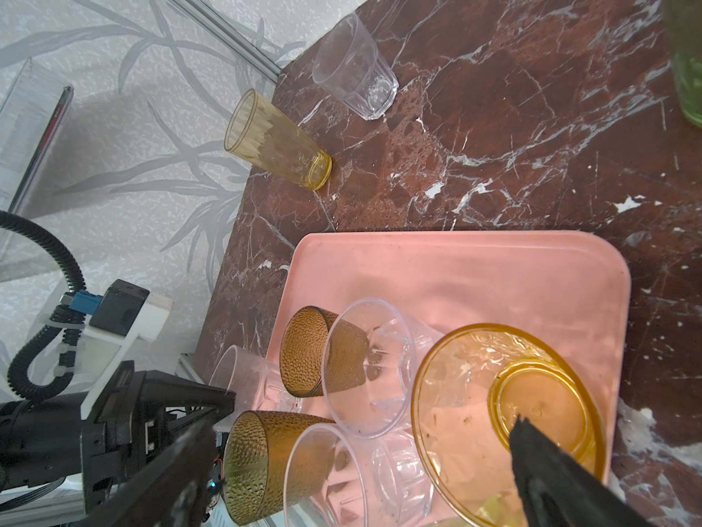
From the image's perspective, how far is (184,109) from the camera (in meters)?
0.712

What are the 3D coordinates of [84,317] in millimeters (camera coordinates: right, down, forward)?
(-195, 37, 223)

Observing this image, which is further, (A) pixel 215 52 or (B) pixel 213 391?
(A) pixel 215 52

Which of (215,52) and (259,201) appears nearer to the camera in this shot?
(259,201)

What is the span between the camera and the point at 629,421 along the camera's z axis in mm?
166

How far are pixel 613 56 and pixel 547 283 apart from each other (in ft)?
0.566

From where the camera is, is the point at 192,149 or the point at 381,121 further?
the point at 192,149

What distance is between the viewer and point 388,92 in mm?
395

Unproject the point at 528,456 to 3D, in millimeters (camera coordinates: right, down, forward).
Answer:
(50, 51, 82)

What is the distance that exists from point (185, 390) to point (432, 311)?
23.2 centimetres

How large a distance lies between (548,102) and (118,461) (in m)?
0.427

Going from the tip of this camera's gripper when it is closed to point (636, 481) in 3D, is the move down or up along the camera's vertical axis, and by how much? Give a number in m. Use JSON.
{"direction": "down", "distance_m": 0.061}

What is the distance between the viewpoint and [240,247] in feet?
2.146

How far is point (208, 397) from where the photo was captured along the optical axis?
0.280 m

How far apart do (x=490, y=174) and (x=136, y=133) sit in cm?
73.1

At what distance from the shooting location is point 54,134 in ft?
1.703

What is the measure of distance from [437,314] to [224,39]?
827 mm

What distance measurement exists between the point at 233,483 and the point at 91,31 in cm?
80.6

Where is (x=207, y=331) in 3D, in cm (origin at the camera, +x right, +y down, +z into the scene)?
(-31.4, 14.0, 66.2)

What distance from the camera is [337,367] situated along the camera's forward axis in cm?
23.1

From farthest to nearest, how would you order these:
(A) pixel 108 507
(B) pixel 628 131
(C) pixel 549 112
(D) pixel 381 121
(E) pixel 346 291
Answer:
(D) pixel 381 121 > (E) pixel 346 291 > (C) pixel 549 112 > (B) pixel 628 131 > (A) pixel 108 507

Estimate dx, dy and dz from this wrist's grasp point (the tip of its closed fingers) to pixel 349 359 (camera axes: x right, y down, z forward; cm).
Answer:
(-0.3, 2.1, 14.6)

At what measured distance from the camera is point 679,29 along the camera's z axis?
0.139m

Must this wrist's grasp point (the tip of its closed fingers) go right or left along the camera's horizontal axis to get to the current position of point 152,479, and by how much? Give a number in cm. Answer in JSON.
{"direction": "left", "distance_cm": 4.8}

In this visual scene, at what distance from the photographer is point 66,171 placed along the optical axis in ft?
1.943

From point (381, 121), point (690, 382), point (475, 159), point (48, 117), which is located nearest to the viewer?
point (690, 382)

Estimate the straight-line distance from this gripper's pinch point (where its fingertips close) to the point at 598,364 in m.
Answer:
0.175
